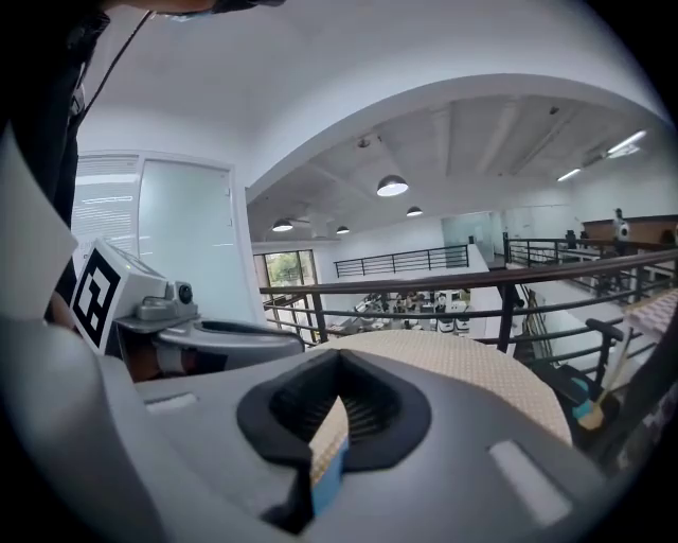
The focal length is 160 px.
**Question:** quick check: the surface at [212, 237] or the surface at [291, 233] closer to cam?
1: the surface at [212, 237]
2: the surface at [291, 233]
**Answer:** 1

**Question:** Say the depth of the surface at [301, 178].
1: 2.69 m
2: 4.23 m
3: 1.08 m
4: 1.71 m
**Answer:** 2

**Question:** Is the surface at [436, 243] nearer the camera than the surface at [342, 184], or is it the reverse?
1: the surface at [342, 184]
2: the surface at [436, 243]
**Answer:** 1

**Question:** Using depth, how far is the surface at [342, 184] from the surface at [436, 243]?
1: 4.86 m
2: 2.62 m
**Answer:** 1

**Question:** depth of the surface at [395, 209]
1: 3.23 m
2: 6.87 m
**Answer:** 2

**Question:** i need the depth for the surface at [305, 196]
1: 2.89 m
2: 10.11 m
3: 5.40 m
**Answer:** 3

